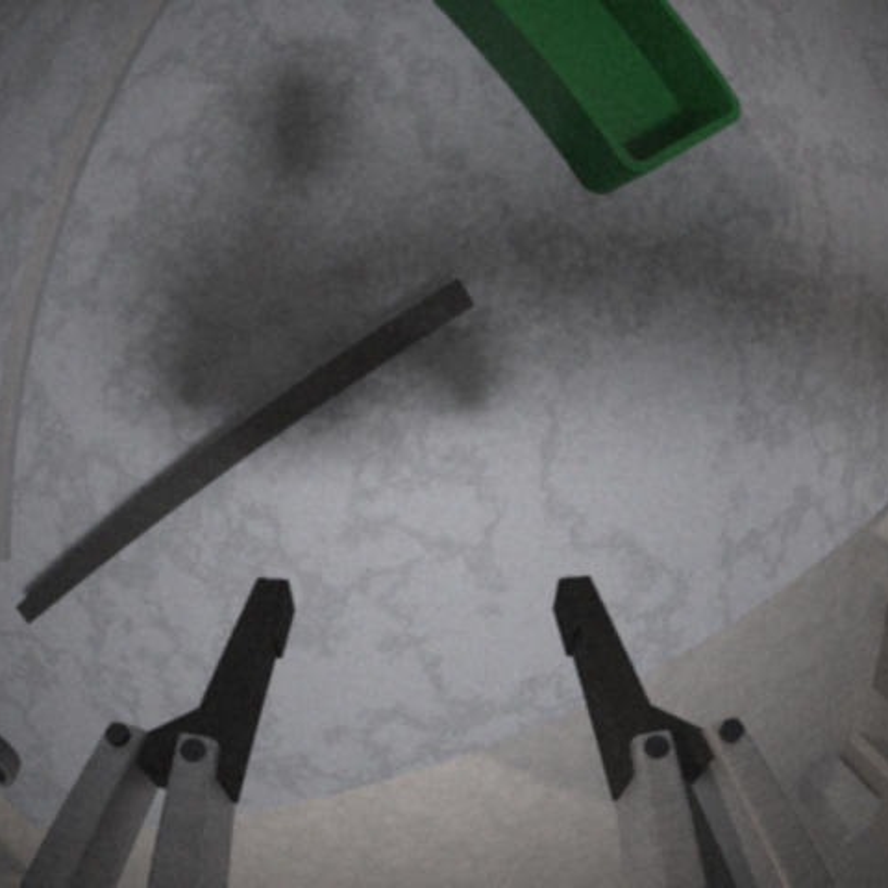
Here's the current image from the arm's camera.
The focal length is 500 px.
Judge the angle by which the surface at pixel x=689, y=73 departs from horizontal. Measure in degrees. 90°
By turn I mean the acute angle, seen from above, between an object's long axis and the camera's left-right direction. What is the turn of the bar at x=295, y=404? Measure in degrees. 32°
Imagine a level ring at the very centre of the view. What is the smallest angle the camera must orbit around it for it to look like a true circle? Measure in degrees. 16°
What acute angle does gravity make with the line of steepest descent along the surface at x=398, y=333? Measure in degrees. 90°
